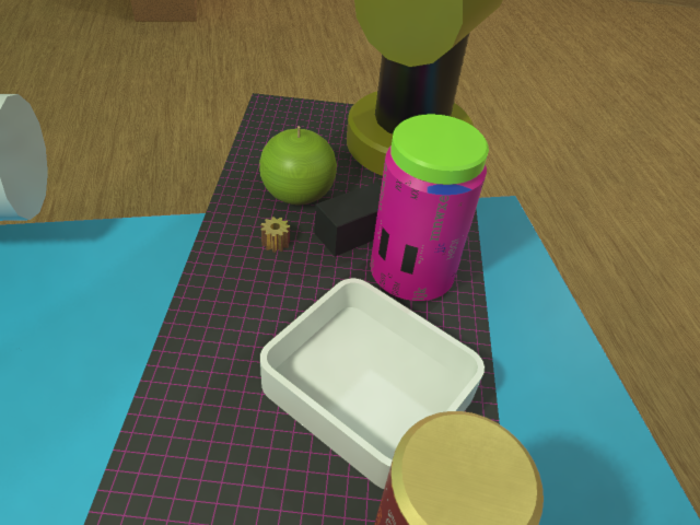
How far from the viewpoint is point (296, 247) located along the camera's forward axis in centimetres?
51.2

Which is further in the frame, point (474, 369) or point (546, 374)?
point (546, 374)

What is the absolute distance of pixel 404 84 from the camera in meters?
0.543

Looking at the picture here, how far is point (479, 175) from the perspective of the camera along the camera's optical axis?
0.405 m

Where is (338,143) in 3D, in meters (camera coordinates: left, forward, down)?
(0.012, 0.627, -0.128)

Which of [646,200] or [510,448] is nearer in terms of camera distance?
[510,448]

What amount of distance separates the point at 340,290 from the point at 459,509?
224 mm

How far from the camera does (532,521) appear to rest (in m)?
0.239

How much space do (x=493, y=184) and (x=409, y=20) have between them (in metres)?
1.254

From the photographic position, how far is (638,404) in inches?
47.20

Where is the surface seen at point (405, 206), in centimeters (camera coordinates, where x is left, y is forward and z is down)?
(-3.9, 40.9, -3.9)

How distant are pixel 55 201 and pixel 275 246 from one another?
3.996 ft

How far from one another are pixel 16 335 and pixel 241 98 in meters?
1.592

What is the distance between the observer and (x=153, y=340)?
43.3cm

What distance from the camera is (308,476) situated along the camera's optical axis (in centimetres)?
37.0

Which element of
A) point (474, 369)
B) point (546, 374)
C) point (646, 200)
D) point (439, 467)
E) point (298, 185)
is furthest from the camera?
point (646, 200)

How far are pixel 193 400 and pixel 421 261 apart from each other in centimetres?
19.2

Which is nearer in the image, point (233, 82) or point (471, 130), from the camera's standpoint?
point (471, 130)

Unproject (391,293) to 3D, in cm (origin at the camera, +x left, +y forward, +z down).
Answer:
(-3.3, 47.4, 2.5)

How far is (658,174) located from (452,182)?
165.7cm

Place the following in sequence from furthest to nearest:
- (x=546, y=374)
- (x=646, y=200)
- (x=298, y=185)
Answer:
(x=646, y=200), (x=298, y=185), (x=546, y=374)

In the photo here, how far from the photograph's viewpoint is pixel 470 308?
1.565 ft

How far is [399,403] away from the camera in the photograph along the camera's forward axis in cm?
40.8
